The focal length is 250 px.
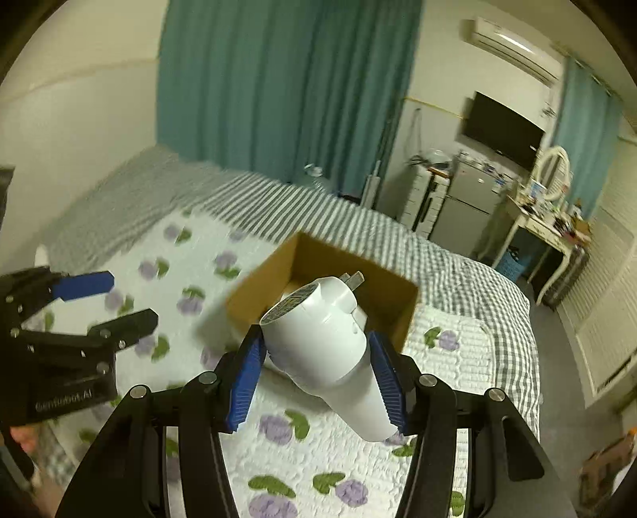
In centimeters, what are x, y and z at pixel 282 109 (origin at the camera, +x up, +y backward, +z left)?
(133.7, -175.3, 30.4)

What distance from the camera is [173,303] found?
0.38 meters

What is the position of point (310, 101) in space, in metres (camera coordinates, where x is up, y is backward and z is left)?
(1.580, -1.959, 0.074)

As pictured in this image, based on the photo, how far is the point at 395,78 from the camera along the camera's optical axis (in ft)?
5.36

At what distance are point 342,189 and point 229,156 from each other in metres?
1.27

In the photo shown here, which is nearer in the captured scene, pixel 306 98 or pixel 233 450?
pixel 233 450

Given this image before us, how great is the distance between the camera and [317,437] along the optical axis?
0.892ft

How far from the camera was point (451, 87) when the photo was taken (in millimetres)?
1443

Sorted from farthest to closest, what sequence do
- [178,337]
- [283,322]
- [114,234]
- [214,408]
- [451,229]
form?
[451,229] > [114,234] > [178,337] > [283,322] > [214,408]

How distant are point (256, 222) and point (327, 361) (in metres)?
0.51

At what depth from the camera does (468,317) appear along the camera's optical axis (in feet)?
1.39

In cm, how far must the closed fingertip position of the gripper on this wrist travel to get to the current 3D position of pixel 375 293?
29.6

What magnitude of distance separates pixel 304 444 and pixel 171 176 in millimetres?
835

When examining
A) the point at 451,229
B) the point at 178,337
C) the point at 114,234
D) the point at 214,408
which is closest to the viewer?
the point at 214,408

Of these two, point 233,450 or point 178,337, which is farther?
point 178,337

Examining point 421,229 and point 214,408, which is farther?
point 421,229

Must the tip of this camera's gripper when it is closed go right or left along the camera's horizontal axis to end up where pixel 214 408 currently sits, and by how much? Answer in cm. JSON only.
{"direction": "left", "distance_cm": 3.3}

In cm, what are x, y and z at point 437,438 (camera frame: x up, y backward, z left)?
(-4.3, -4.6, -3.0)

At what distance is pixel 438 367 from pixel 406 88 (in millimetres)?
2211

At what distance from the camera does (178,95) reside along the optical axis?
2.788 feet

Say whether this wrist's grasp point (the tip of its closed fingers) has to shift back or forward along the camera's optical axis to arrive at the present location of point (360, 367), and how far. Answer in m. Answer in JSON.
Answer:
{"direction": "back", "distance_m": 0.027}

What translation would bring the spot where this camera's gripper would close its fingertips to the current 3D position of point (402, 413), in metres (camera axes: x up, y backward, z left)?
(-0.008, 0.067, -0.025)

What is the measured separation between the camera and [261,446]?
24.3 centimetres

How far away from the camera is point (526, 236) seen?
1675 mm

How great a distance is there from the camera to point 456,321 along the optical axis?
0.42 meters

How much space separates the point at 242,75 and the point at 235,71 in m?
0.08

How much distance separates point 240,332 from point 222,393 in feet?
0.81
